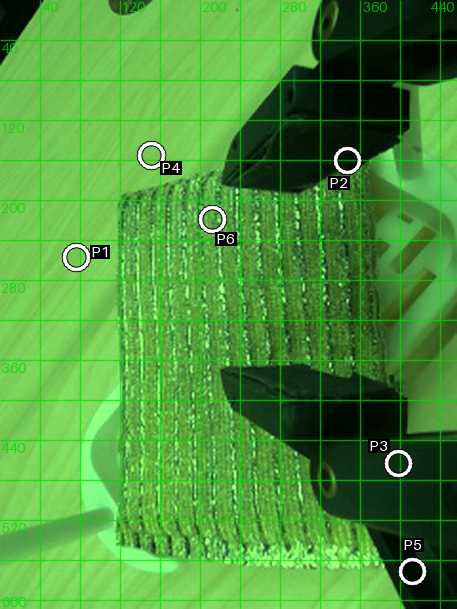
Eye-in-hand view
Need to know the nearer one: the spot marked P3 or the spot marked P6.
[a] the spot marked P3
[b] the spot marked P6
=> a
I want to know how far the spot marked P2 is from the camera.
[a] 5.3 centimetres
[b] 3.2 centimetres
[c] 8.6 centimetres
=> c
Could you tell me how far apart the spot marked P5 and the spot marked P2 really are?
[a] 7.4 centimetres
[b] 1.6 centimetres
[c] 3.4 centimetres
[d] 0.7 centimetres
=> a
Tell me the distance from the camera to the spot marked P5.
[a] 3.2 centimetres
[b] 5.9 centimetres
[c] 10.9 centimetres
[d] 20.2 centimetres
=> b
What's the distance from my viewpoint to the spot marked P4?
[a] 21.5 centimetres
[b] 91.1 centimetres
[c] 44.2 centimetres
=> a
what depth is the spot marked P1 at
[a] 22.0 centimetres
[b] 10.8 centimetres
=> a
